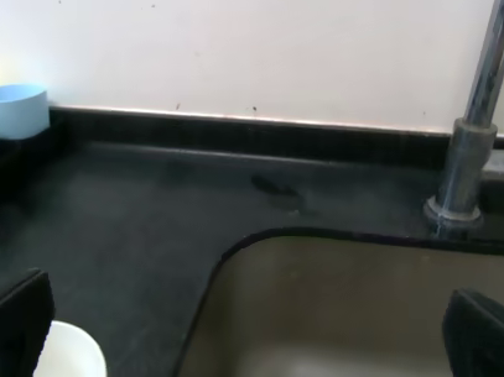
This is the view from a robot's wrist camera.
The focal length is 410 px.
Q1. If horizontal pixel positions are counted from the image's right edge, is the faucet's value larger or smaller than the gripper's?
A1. smaller

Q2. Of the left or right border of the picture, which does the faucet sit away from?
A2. left

